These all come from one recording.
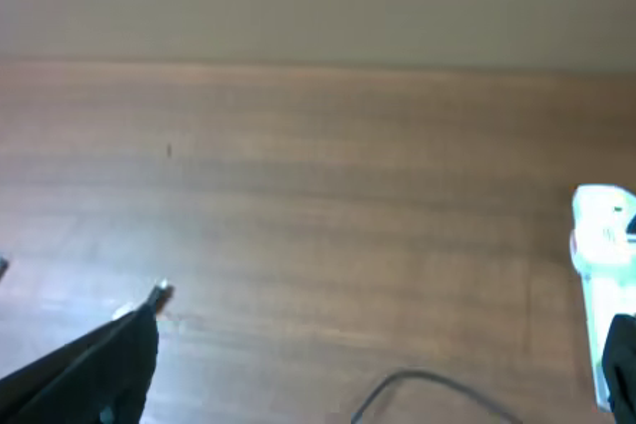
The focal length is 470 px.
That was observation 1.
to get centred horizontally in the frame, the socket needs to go left.
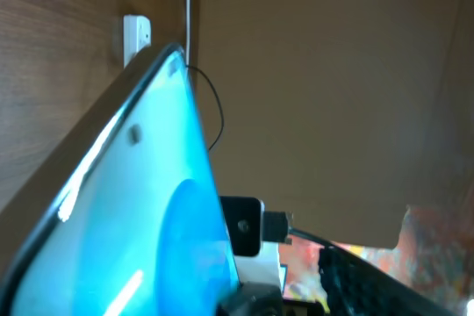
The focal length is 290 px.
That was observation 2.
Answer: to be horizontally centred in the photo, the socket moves right.
